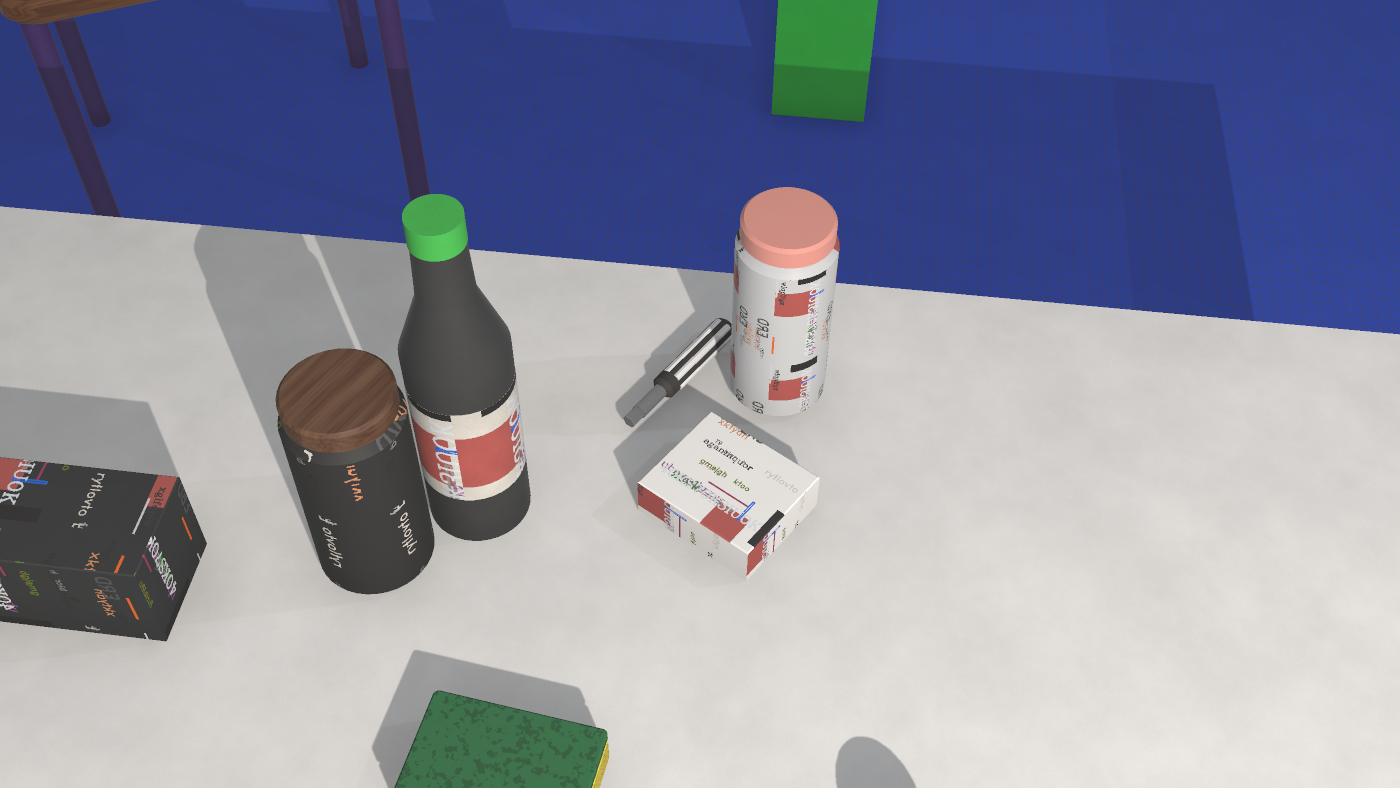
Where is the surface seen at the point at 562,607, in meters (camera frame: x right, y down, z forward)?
(-0.078, 0.121, 0.857)

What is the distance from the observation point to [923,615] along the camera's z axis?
856 millimetres

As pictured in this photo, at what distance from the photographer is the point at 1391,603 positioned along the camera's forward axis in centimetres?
86.5

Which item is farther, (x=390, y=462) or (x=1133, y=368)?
(x=1133, y=368)

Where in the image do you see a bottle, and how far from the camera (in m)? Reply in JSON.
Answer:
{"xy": [460, 381], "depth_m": 0.780}

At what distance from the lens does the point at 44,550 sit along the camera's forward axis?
799mm

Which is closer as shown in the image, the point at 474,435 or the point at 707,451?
the point at 474,435

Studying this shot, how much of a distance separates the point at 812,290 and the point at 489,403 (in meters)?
0.197

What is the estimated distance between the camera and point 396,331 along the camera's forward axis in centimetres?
99.4

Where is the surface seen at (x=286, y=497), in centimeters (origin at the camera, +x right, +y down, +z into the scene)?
(-24.8, 6.2, 90.5)

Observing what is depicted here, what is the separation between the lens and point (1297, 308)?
196.8 cm

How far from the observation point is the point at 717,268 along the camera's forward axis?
200.5cm

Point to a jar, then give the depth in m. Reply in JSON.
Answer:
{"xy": [783, 300], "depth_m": 0.864}

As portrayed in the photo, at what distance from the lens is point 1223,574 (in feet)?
2.875

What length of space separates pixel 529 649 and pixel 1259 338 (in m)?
0.523

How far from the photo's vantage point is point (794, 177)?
212.4 centimetres

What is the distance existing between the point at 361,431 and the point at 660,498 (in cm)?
19.3

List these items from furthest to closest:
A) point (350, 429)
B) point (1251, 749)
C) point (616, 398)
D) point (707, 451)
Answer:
point (616, 398), point (707, 451), point (1251, 749), point (350, 429)

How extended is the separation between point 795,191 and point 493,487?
9.52 inches
